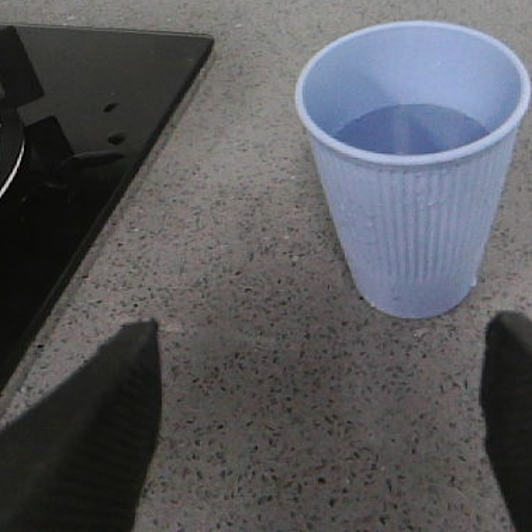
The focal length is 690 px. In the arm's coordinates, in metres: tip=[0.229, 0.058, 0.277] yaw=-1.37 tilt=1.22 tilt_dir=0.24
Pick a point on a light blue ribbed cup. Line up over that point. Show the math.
Light blue ribbed cup: pixel (411, 214)
Where the gripper would land: below the picture
Error right in the picture: about 0.022 m
Error up in the picture: about 0.101 m
Picture right, in the arm's axes = (cos(yaw), sin(yaw)) = (cos(-1.37), sin(-1.37)) = (0.199, -0.980)
Picture up, in the arm's axes = (-sin(yaw), cos(yaw)) = (0.980, 0.199)
Move = error right * picture right + error up * picture up = 0.022 * (0.199, -0.980) + 0.101 * (0.980, 0.199) = (0.103, -0.001) m
New position = tip + move = (0.229, 0.058) + (0.103, -0.001) = (0.332, 0.057) m
Length of the move = sqrt(0.103^2 + (-0.001)^2) = 0.103 m
Lined up before the move (within 0.02 m)? 0.103 >= 0.02, so no
